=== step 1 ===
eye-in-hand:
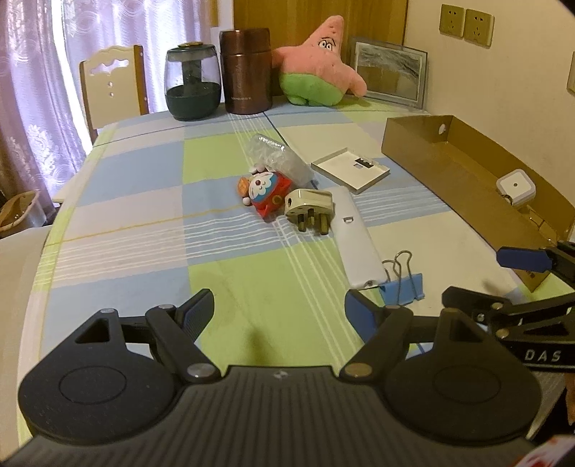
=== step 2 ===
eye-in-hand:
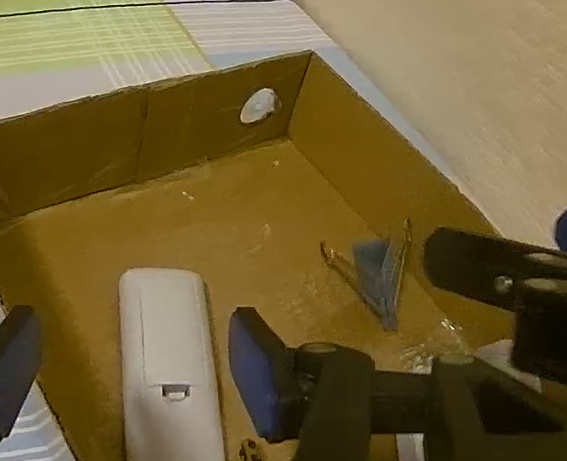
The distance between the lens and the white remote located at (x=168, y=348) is 25.2 centimetres.
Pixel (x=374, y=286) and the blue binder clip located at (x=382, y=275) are 0.9 centimetres apart.
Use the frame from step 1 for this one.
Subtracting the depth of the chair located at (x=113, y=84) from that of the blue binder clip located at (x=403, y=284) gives -66.9 centimetres.
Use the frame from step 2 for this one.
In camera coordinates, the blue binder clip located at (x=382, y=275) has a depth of 33.2 centimetres.
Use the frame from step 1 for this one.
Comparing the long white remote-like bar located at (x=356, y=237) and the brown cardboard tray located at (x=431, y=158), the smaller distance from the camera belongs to the long white remote-like bar.
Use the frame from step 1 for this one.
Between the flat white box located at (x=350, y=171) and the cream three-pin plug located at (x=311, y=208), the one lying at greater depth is the flat white box.
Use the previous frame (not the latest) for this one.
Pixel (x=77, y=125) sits 107.1 centimetres from the camera.
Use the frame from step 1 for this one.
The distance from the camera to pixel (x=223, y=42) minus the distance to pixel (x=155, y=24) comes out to -51.4 centimetres.
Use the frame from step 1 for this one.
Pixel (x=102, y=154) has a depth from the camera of 41.7 centimetres.
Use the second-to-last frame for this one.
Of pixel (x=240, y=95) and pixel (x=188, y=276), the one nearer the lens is pixel (x=188, y=276).
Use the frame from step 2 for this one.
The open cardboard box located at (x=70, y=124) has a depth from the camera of 26.8 centimetres.
